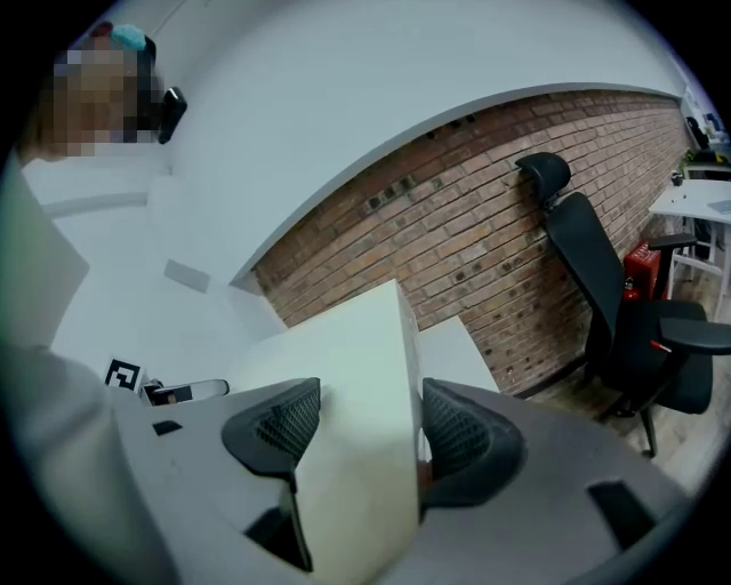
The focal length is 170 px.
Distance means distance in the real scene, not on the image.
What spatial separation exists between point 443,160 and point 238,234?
91.1cm

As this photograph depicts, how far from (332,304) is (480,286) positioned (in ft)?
2.18

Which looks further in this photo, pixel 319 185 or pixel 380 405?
pixel 319 185

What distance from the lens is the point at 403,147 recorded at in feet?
1.81

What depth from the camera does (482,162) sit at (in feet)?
1.64

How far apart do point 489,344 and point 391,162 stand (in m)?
0.91

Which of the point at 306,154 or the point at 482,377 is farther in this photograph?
the point at 306,154

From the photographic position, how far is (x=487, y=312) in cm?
66.6

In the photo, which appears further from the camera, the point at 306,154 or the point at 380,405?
the point at 306,154

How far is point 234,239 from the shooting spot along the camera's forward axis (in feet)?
2.15

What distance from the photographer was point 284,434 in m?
0.07

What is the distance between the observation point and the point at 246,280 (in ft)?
2.77

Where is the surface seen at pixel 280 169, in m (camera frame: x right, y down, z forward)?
(-0.322, -0.460, 0.525)

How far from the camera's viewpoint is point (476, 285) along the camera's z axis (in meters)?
0.65

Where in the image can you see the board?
(350, 447)

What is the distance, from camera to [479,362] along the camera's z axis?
432 mm

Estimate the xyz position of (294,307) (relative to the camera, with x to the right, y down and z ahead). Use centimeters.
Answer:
(-39.0, 8.2, 88.5)

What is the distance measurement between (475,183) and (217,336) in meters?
1.33
